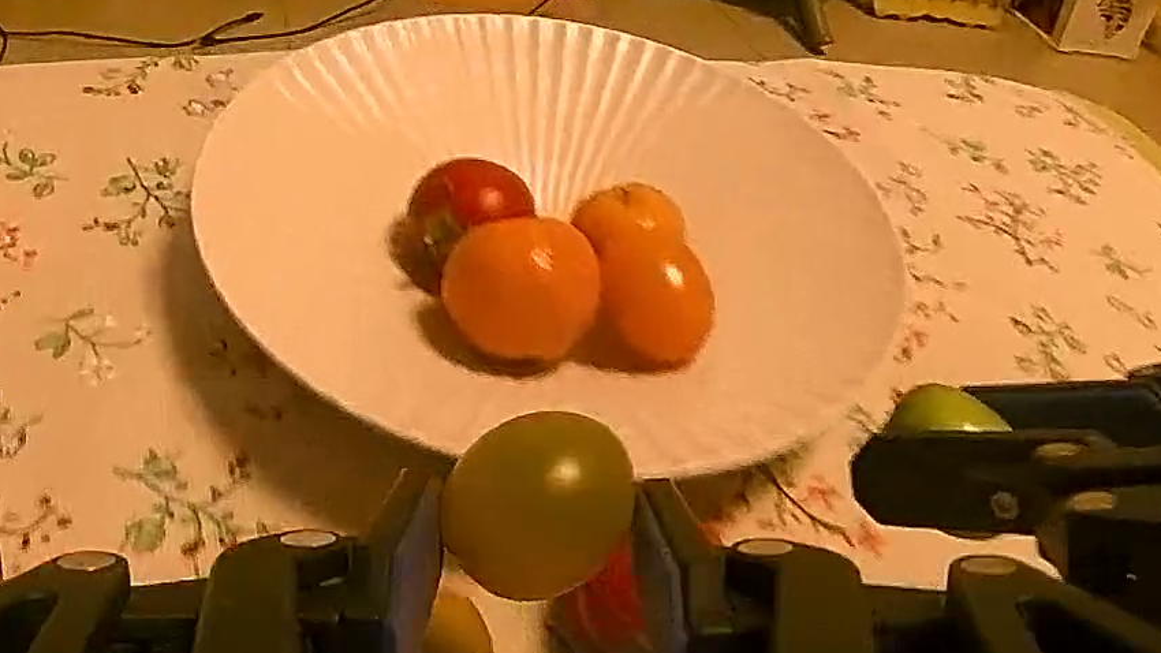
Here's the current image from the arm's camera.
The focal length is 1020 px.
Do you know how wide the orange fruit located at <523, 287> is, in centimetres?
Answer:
4.2 centimetres
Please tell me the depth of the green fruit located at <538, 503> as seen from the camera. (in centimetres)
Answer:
14.5 centimetres
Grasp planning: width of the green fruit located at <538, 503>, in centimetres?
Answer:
3.0 centimetres
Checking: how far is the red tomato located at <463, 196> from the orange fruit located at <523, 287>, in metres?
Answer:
0.044 metres
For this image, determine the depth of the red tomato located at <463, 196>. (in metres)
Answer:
0.293 metres
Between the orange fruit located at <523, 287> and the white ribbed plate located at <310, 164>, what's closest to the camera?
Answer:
the orange fruit
